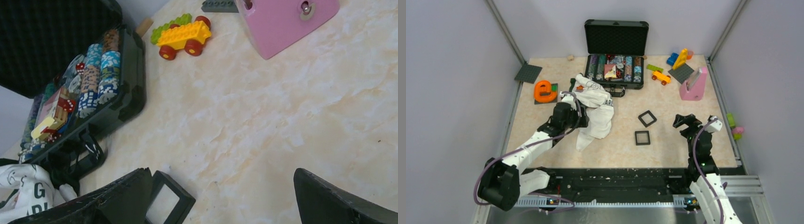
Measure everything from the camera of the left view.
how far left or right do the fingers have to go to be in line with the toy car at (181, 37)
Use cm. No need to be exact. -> It comes to 7 cm left.
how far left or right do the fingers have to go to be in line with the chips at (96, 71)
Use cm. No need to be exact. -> It comes to 24 cm left.
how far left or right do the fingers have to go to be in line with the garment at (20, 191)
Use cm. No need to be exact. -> It comes to 35 cm left.
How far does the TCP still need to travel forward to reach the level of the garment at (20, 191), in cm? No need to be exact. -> The garment at (20, 191): 12 cm.
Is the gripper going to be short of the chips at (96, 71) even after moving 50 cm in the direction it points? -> No.
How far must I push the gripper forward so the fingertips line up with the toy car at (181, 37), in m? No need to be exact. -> 0.31 m.
